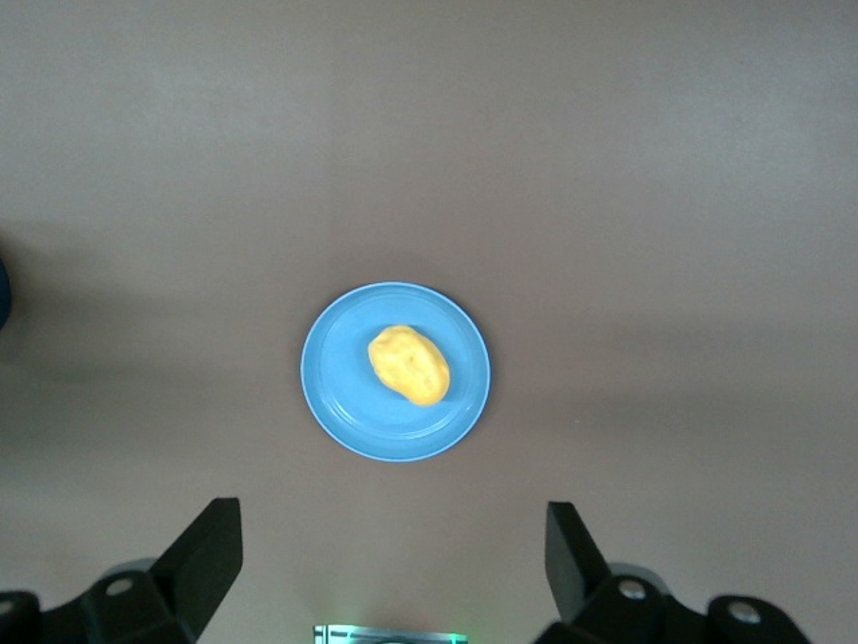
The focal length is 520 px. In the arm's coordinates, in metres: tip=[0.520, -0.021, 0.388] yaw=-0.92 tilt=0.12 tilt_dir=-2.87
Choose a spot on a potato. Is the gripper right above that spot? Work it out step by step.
Potato: pixel (409, 362)
Where the gripper would land: (433, 300)
Error right in the picture ≈ -0.023 m
Error up in the picture ≈ -0.053 m
Picture right, in the arm's axes = (cos(yaw), sin(yaw)) = (cos(-0.92), sin(-0.92)) = (0.606, -0.796)
Picture up, in the arm's axes = (-sin(yaw), cos(yaw)) = (0.796, 0.606)
Move = error right × picture right + error up × picture up = -0.023 × (0.606, -0.796) + (-0.053) × (0.796, 0.606) = (-0.056, -0.014) m
Target = tip + move = (0.520, -0.021) + (-0.056, -0.014) = (0.464, -0.035) m
Distance to move = √((-0.056)² + (-0.014)²) = 0.058 m
Lined up (within 0.02 m)? 0.058 ≥ 0.02, so no
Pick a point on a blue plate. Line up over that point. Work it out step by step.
Blue plate: pixel (365, 415)
Where the gripper would land: (433, 300)
Error right in the picture ≈ -0.077 m
Error up in the picture ≈ -0.130 m
Picture right, in the arm's axes = (cos(yaw), sin(yaw)) = (cos(-0.92), sin(-0.92)) = (0.606, -0.796)
Picture up, in the arm's axes = (-sin(yaw), cos(yaw)) = (0.796, 0.606)
Move = error right × picture right + error up × picture up = -0.077 × (0.606, -0.796) + (-0.130) × (0.796, 0.606) = (-0.150, -0.017) m
Target = tip + move = (0.520, -0.021) + (-0.150, -0.017) = (0.370, -0.038) m
Distance to move = √((-0.150)² + (-0.017)²) = 0.151 m
Lined up already (within 0.02 m)? 0.151 ≥ 0.02, so no
